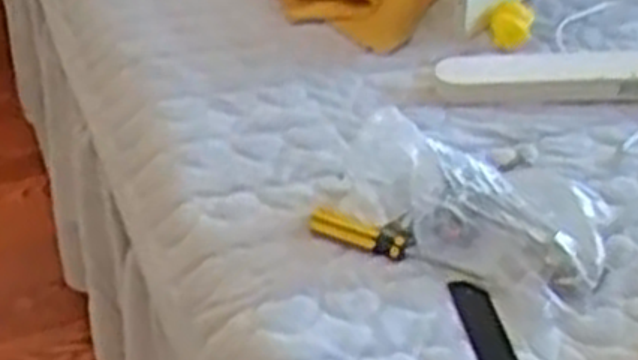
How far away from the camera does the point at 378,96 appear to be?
0.953 metres

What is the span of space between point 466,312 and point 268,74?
0.306 m

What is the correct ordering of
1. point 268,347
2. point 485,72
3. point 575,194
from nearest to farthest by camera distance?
point 268,347
point 575,194
point 485,72

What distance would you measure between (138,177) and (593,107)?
35.5 cm

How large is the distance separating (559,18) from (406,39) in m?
0.139

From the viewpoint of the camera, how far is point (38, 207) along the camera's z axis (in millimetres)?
1512

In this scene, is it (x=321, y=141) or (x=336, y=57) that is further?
(x=336, y=57)

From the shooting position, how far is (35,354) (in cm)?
130.8

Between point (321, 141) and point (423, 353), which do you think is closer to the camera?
point (423, 353)

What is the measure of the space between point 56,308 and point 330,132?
0.569 meters

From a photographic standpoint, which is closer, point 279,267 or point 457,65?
point 279,267

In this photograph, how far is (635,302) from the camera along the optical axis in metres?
0.751

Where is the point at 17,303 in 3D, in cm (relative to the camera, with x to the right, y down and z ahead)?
(-35.0, 14.4, 137.5)

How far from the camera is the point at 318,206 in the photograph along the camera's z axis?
835 millimetres

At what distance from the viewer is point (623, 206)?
83.7cm

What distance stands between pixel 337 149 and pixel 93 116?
221 millimetres

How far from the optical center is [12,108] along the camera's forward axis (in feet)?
5.223

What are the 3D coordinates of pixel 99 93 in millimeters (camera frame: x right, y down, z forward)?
(-185, -73, 997)

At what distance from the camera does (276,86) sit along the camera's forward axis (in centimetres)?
95.9

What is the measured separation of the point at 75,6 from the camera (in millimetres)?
1088

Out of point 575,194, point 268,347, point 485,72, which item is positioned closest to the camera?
point 268,347

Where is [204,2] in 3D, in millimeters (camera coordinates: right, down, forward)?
(-105, -162, 1079)

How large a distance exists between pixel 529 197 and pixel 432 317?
128mm
